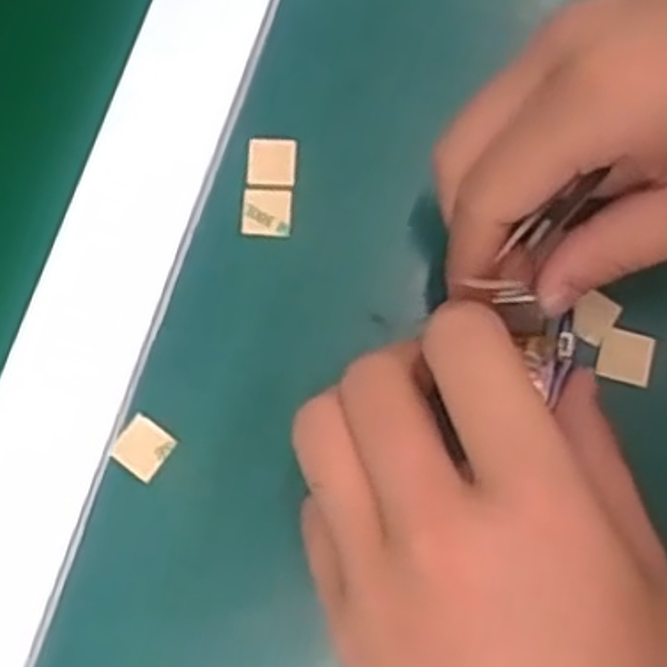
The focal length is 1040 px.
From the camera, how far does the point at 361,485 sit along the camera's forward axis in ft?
0.838

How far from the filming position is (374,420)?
0.853 ft

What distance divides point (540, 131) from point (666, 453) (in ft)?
0.375

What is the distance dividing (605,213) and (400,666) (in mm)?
130

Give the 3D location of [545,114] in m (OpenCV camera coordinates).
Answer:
(0.053, -0.055, 0.257)

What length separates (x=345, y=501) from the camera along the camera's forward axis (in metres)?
0.257

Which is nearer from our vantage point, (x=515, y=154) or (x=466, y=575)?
(x=466, y=575)

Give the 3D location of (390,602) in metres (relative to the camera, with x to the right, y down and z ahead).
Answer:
(0.013, 0.062, 0.248)

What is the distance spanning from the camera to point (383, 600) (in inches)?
9.86

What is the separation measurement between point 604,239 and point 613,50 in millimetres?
57

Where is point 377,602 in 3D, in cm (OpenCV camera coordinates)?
(1.0, 6.3, 25.2)

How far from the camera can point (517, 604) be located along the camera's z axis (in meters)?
0.234

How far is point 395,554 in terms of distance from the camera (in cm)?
24.6

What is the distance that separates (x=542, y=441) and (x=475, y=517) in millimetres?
23

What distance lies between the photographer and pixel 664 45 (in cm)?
25.0

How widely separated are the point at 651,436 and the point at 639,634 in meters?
0.088

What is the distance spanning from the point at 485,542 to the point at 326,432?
0.052 meters

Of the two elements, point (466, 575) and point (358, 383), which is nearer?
point (466, 575)

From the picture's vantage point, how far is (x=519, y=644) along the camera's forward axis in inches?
9.23

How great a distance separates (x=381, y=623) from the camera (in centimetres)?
25.2
